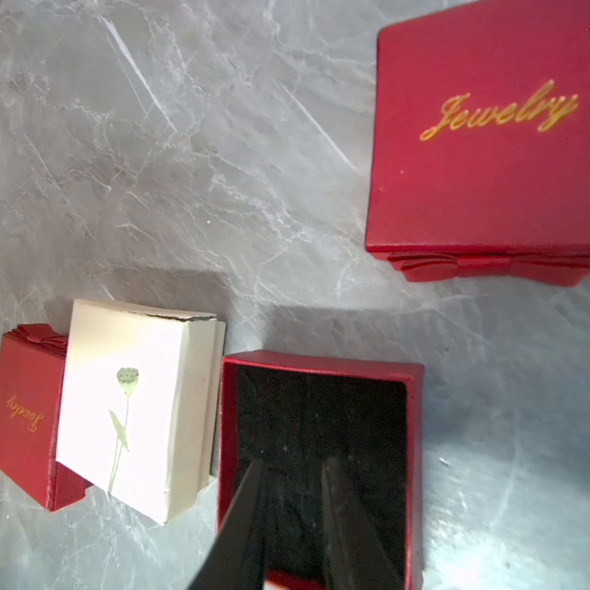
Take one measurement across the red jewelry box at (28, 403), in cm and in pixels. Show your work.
Physical span ≈ 11.1 cm
Opposite edges: (17, 327), (45, 509)
Apparent span = √((45 − 17)² + (509 − 327)²) = 184 px
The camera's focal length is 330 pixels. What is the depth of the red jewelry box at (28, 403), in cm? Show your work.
Depth = focal length × physical span / apparent span = 330 × 11.1 / 184 = 19.9 cm
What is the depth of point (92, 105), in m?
0.256
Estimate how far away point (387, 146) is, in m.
0.127
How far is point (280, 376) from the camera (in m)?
0.142
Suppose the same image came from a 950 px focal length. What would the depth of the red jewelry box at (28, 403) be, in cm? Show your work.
Depth = focal length × physical span / apparent span = 950 × 11.1 / 184 = 57.3 cm
